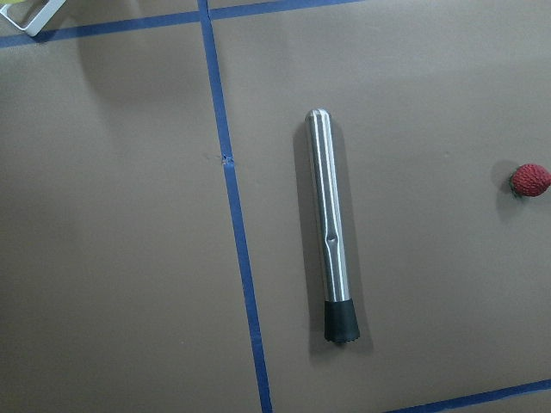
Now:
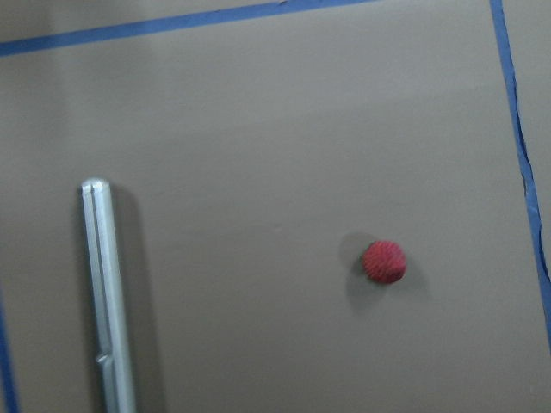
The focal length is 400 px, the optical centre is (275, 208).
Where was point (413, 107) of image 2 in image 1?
[548, 65]
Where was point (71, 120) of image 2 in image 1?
[294, 66]
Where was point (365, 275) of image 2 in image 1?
[512, 192]
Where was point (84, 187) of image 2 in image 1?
[311, 114]
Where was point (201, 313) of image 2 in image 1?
[389, 217]
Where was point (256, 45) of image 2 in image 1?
[431, 13]
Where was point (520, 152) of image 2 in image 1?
out of view
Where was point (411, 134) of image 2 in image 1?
[546, 85]
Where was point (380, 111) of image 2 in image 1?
[523, 66]
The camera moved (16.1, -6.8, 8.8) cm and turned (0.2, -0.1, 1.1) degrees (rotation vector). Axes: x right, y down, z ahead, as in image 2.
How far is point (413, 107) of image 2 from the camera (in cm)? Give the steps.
Match in image 1: (548, 65)
Lens distortion: small
With the camera's turn undone = (548, 65) rotated by (-0.2, 0.1, -1.1) degrees = (546, 61)
Parallax in x = 546 − 413 = 133 px
Pixels from centre = 546 − 275 = 271 px
Depth = (focal length × move right − pixels from centre × move ahead) / parallax = (400 × 16.1 − 271 × 8.8) / 133 = (6440 − 2384.8) / 133 = 4055.2 / 133 = 30.5 cm
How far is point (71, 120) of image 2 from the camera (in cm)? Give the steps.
Match in image 1: (294, 66)
Lens distortion: small
With the camera's turn undone = (294, 66) rotated by (-0.2, 0.1, -1.1) degrees = (292, 67)
Parallax in x = 292 − 71 = 221 px
Pixels from centre = 292 − 275 = 17 px
Depth = (focal length × move right − pixels from centre × move ahead) / parallax = (400 × 16.1 − 17 × 8.8) / 221 = (6440 − 149.6) / 221 = 6290.4 / 221 = 28.5 cm
